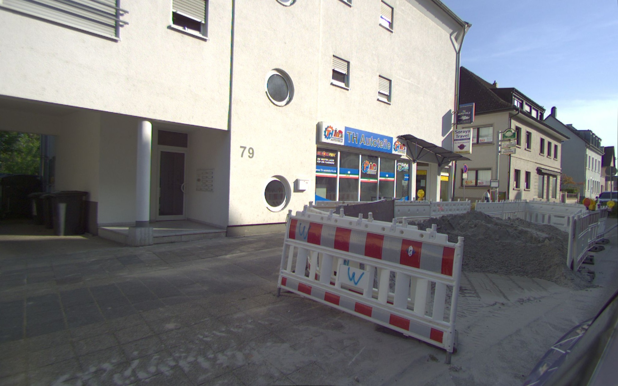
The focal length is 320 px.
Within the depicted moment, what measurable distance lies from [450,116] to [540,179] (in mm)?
18587

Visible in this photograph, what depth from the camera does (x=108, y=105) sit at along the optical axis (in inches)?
243

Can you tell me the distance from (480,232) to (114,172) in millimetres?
8655

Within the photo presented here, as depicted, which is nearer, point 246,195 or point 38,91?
point 38,91

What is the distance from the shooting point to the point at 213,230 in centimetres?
767

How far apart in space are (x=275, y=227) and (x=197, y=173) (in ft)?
9.07

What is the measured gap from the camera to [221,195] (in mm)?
8217

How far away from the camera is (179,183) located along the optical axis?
9813 millimetres

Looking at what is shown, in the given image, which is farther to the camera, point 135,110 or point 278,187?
point 278,187

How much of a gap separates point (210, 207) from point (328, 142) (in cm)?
410

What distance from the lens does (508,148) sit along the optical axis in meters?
20.4

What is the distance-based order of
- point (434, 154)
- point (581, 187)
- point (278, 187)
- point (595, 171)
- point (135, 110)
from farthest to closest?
point (595, 171)
point (581, 187)
point (434, 154)
point (278, 187)
point (135, 110)

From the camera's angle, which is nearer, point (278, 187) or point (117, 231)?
point (117, 231)

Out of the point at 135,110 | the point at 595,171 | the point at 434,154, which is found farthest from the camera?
the point at 595,171

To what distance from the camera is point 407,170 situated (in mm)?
13828

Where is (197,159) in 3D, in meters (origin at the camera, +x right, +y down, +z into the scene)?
(-3.19, -0.86, 9.47)

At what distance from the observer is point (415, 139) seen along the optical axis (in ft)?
43.6

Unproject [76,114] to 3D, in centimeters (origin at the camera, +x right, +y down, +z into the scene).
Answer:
(-635, -201, 889)

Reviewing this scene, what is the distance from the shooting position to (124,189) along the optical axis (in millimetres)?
8229

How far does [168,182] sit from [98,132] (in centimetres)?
407

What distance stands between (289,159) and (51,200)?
609 cm

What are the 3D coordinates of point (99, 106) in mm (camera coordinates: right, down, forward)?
(-3907, -1514, 6085)

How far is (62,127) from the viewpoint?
31.5ft
